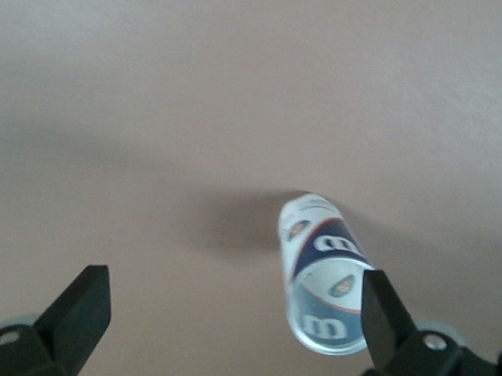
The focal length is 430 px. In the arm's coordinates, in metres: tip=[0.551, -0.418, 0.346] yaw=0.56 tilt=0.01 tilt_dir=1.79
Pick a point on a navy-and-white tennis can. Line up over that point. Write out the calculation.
Navy-and-white tennis can: pixel (324, 261)
Going straight down, the gripper lands at: (253, 161)
Gap right in the image ≈ 0.056 m
Gap up in the image ≈ -0.049 m
Image right, in the arm's axes = (cos(yaw), sin(yaw)) = (cos(0.56), sin(0.56)) = (0.847, 0.531)
Image up, in the arm's axes = (-sin(yaw), cos(yaw)) = (-0.531, 0.847)
Move = gap right * image right + gap up * image up = 0.056 * (0.847, 0.531) + (-0.049) * (-0.531, 0.847) = (0.073, -0.012) m
Target = tip + move = (0.551, -0.418) + (0.073, -0.012) = (0.624, -0.430) m
Distance to move = sqrt(0.073^2 + (-0.012)^2) = 0.074 m
Lined up before moving (within 0.02 m)? 0.074 >= 0.02, so no
